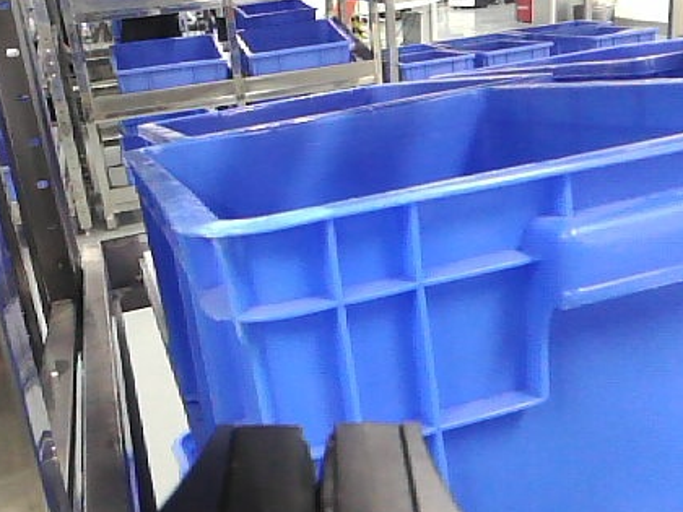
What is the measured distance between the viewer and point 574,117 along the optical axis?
58.1cm

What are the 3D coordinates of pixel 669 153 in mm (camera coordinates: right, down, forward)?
(110, -35, 281)

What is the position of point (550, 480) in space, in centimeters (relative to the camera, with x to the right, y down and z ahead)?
(7.7, 8.3, 30.6)

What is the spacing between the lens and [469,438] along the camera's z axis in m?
0.291

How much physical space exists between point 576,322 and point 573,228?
4.3 cm

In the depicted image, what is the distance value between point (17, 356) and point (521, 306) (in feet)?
0.540

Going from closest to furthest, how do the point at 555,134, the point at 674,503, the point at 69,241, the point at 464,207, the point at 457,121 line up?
the point at 464,207 → the point at 674,503 → the point at 555,134 → the point at 457,121 → the point at 69,241

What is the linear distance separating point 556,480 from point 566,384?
0.123 ft

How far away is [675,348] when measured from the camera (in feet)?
1.017

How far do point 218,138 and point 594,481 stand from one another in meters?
0.427

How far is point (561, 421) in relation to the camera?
30.2 cm

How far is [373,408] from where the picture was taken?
0.279 meters

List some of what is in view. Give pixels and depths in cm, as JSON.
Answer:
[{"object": "large blue bin", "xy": [501, 301], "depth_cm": 27.9}]

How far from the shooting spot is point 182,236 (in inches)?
10.30

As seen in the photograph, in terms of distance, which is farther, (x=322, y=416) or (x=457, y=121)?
(x=457, y=121)

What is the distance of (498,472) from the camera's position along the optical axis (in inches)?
11.76

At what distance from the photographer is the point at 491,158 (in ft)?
2.289

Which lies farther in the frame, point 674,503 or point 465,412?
point 674,503
